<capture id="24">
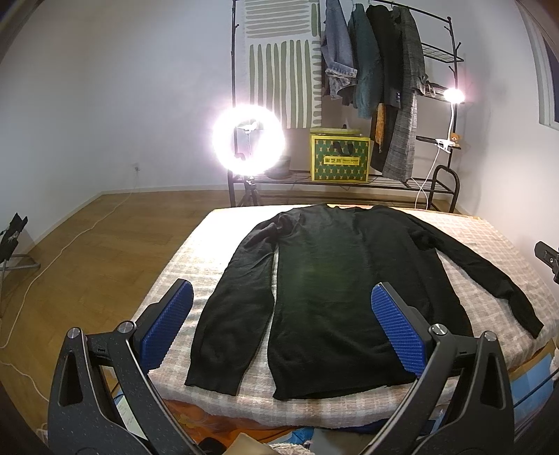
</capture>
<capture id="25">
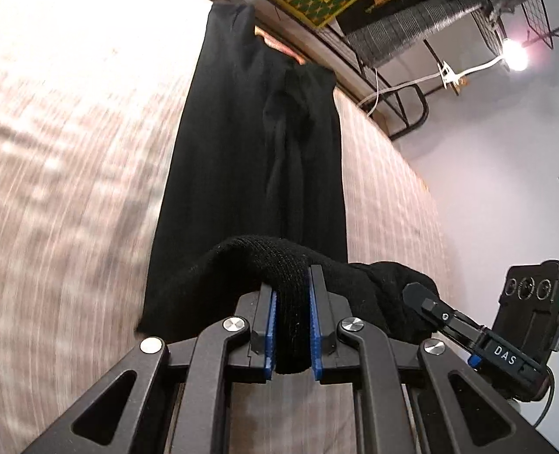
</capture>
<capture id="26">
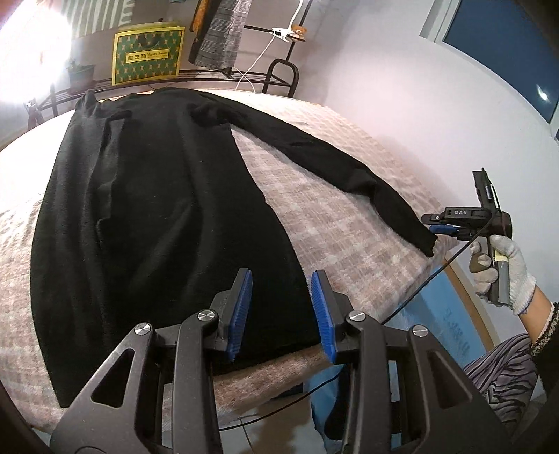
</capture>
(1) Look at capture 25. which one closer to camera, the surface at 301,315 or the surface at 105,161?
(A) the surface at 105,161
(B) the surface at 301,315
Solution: B
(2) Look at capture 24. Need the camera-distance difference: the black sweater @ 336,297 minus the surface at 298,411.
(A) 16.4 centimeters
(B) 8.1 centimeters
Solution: A
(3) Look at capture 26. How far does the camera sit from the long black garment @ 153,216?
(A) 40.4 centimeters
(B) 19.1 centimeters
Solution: B
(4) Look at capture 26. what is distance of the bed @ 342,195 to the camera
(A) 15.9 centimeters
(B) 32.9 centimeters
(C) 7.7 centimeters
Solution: B
